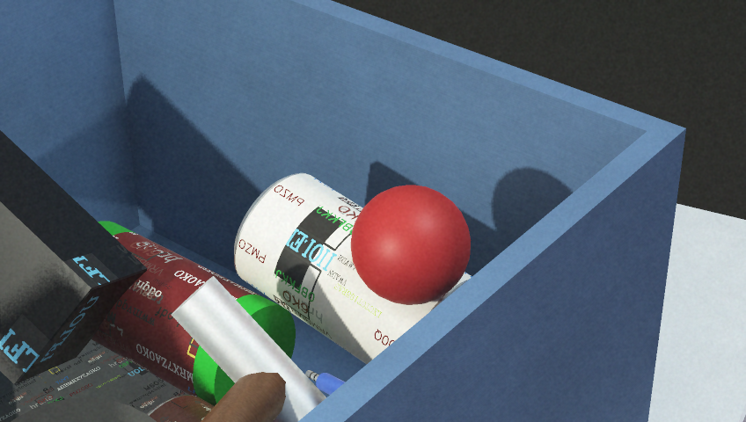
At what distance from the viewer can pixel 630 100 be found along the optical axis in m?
2.569

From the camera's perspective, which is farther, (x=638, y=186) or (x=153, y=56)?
(x=153, y=56)

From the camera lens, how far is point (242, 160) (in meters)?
0.935

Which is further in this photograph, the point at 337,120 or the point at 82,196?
the point at 82,196

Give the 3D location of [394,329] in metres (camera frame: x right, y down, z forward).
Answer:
(0.010, 0.057, 0.733)

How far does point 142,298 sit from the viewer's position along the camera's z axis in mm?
794

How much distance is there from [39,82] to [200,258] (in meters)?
0.167

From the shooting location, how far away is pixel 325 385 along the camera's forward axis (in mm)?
693

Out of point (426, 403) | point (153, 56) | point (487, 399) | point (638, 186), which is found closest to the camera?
point (426, 403)

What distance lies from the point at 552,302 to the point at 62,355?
271 mm

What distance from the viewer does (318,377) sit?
0.700 metres

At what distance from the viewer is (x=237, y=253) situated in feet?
2.571

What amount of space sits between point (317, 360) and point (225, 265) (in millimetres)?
114

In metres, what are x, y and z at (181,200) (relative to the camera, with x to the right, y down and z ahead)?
(-0.126, -0.007, 0.996)

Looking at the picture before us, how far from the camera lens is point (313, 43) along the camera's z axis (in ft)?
2.774

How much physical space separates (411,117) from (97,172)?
0.260 metres

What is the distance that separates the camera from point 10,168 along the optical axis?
2.587 feet
